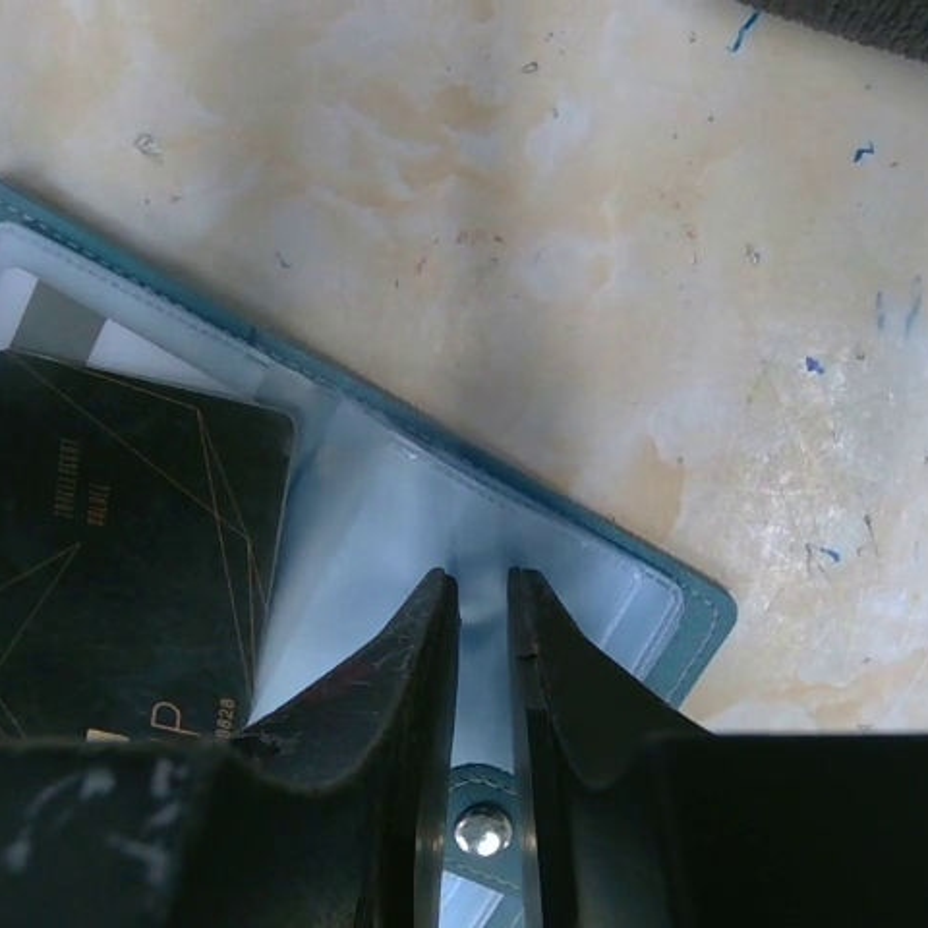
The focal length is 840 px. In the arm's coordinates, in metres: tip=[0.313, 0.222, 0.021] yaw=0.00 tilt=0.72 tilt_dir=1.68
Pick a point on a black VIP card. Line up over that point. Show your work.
Black VIP card: at (140, 468)
Spot straight below the gripper: (490, 571)
Error right in the image ≈ -0.060 m
Error up in the image ≈ 0.021 m
Image right, in the arm's axes = (cos(yaw), sin(yaw)) = (cos(0.00), sin(0.00)) = (1.000, 0.000)
Image up, in the arm's axes = (-sin(yaw), cos(yaw)) = (0.000, 1.000)
Move = error right · image right + error up · image up = -0.060 · (1.000, 0.000) + 0.021 · (0.000, 1.000) = (-0.060, 0.021) m
Target = tip + move = (0.313, 0.222) + (-0.060, 0.021) = (0.253, 0.243) m
Length of the move = √((-0.060)² + 0.021²) = 0.064 m
Already lined up (within 0.02 m)? 0.064 ≥ 0.02, so no
